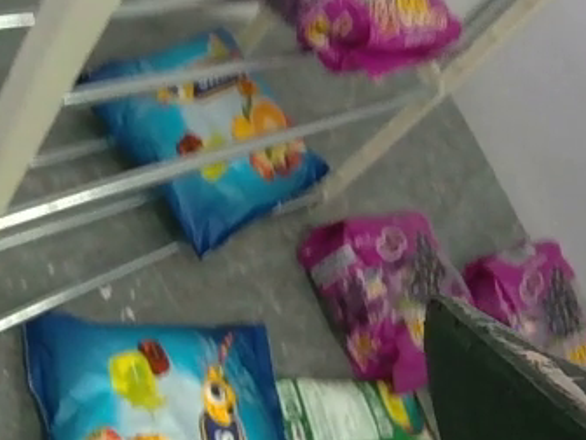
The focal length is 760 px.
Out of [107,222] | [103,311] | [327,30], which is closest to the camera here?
[327,30]

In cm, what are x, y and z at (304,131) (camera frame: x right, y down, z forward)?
(0.7, -7.4, 63.7)

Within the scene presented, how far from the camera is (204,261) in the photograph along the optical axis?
648mm

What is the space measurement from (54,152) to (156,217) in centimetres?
10.1

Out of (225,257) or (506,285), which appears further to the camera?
(506,285)

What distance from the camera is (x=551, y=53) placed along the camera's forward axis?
1.01m

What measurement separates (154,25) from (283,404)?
41.4 centimetres

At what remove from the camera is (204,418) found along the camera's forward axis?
0.52 metres

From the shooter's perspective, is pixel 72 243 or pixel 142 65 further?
pixel 142 65

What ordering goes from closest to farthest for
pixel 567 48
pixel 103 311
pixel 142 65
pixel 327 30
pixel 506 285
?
pixel 327 30 < pixel 103 311 < pixel 142 65 < pixel 506 285 < pixel 567 48

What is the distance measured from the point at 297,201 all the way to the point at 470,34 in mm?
484

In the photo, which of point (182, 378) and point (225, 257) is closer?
point (182, 378)

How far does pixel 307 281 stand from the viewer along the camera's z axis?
706 mm

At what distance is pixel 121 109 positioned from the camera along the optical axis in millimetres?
613

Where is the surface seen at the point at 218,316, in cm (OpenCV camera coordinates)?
(-6.3, 8.0, 62.4)

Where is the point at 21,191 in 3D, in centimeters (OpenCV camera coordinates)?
(-21.5, -2.3, 57.6)

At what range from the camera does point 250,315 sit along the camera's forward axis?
645mm

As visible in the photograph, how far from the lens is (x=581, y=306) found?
83.8 cm

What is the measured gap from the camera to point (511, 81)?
1056 mm

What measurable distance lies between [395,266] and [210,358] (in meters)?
0.21

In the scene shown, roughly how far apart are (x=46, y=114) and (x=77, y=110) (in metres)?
0.40

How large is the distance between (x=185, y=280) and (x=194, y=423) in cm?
14.6

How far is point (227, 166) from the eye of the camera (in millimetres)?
643
